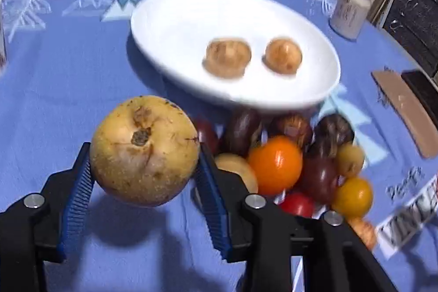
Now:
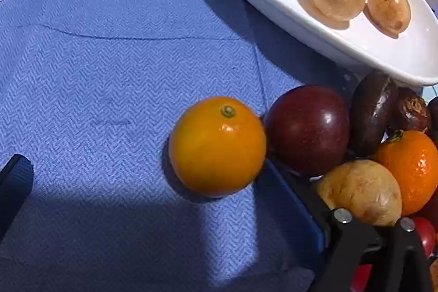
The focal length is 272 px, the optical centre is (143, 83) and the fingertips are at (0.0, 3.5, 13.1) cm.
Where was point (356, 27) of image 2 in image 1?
[249, 76]
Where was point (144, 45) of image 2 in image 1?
[97, 104]
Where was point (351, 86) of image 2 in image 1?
[230, 118]
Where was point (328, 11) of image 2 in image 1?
[221, 70]
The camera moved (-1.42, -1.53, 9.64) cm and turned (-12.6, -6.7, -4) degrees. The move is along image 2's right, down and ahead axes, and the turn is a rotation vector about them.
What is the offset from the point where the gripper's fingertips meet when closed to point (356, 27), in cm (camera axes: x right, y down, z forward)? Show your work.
Same point in image 1: (249, 76)
Lens distortion: too large to triangulate
Depth ≈ 15.9 cm
Right of the camera ≈ 16.5 cm
Down from the camera ≈ -4.3 cm
From the fingertips = (right, down, depth) - fingertips = (16.5, -4.3, 15.9) - (0.0, 3.5, 13.1) = (16.5, -7.8, 2.8) cm
Between the fingers? no
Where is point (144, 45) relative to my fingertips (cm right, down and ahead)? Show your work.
Same point in image 1: (97, 104)
Lens distortion: too large to triangulate
Depth ≈ 15.3 cm
Right of the camera = (x - centre x) · depth / focal length = (144 - 143) · 15.3 / 272 = 0.1 cm
Down from the camera = (y - centre y) · depth / focal length = (45 - 83) · 15.3 / 272 = -2.1 cm
From the fingertips = (right, down, depth) - fingertips = (0.1, -2.1, 15.3) - (0.0, 3.5, 13.1) = (0.1, -5.6, 2.2) cm
Between the fingers? no
